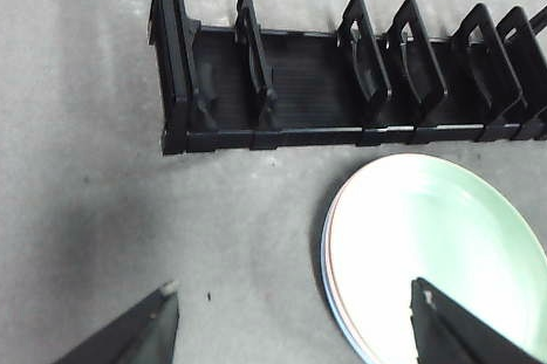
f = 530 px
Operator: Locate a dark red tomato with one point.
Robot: Not in view.
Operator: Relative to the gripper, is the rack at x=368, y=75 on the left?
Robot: No.
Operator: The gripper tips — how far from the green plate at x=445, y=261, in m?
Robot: 0.362 meters.
